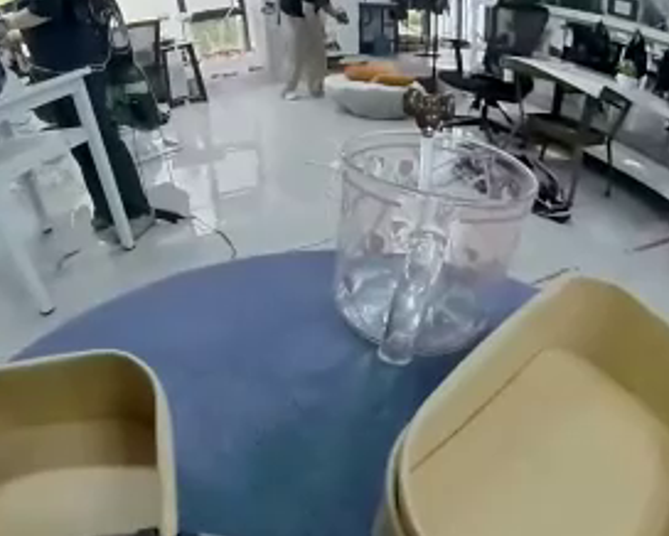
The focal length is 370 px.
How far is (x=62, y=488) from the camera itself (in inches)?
3.74

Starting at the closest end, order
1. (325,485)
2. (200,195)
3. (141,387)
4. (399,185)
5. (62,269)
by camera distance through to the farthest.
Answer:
(141,387) < (325,485) < (399,185) < (62,269) < (200,195)

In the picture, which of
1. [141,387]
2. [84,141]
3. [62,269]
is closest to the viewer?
[141,387]

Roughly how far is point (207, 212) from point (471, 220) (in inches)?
71.12

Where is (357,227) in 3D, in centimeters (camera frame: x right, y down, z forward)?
(1.1, -1.9, 18.7)

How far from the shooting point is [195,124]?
3.36 meters

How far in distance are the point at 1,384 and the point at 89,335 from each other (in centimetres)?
9.9

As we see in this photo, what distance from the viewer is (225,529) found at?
0.11 meters

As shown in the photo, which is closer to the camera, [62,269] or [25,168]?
[25,168]

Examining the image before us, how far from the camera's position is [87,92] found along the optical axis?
123.2 centimetres

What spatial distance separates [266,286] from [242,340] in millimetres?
51

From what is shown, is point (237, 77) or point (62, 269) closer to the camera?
point (62, 269)

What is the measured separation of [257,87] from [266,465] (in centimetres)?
526.4

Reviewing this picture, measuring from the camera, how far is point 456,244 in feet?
0.57

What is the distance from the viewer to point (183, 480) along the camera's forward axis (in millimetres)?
126

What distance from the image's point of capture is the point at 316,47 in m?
3.71

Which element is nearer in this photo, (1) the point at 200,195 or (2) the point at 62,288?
(2) the point at 62,288

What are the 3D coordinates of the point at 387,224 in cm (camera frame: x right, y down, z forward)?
(2.3, -1.8, 17.4)

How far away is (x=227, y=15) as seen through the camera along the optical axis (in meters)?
4.82

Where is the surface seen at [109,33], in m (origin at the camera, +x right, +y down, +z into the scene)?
(-0.779, -1.001, 1.249)

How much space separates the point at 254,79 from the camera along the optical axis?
16.803 feet

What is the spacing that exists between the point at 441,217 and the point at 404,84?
3.56m

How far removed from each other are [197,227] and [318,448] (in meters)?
1.69
